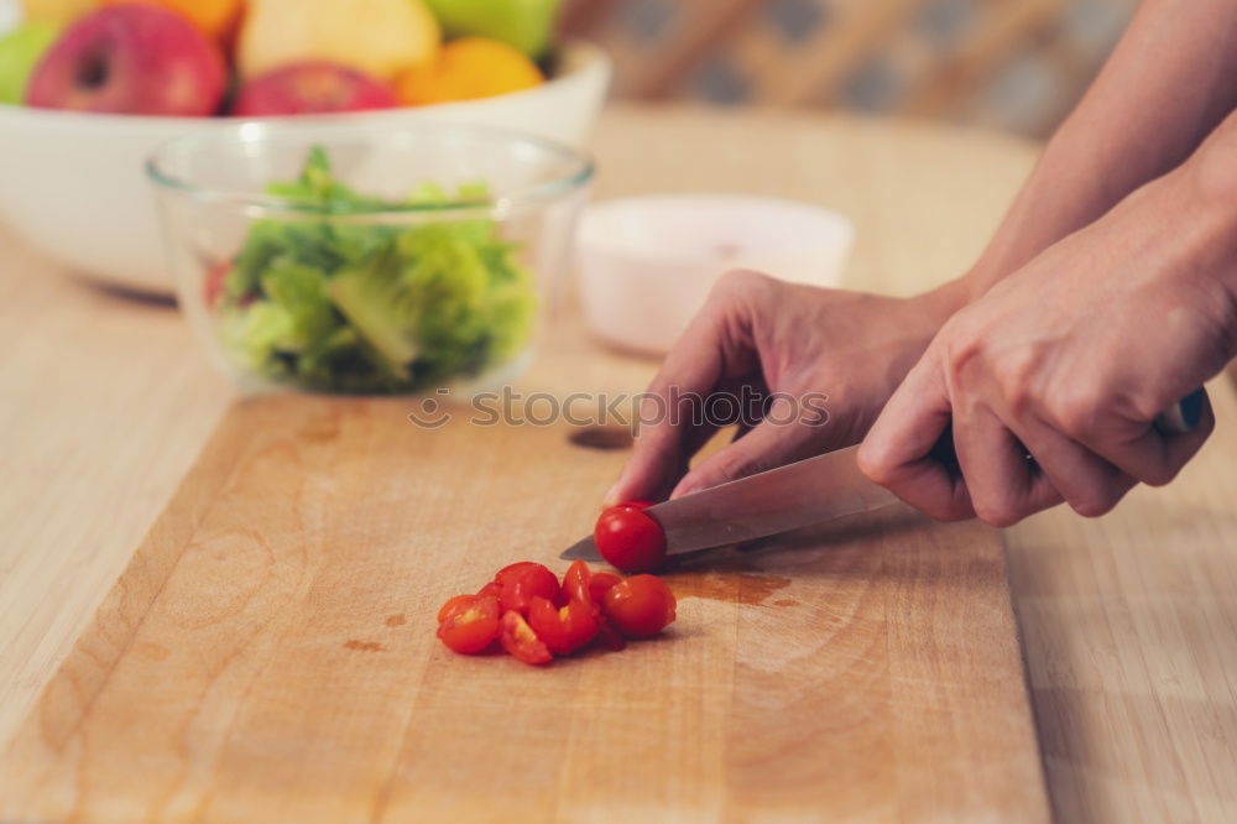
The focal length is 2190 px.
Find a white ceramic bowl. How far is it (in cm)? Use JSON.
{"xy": [693, 256], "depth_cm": 112.3}
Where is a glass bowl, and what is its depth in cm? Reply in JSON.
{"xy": [366, 253], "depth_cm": 101.5}
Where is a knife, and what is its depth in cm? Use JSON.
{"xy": [797, 497], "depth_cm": 89.6}
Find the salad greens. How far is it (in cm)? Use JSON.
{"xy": [371, 295], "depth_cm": 101.3}
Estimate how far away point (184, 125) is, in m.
1.098
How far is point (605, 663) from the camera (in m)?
0.831
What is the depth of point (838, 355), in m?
0.942
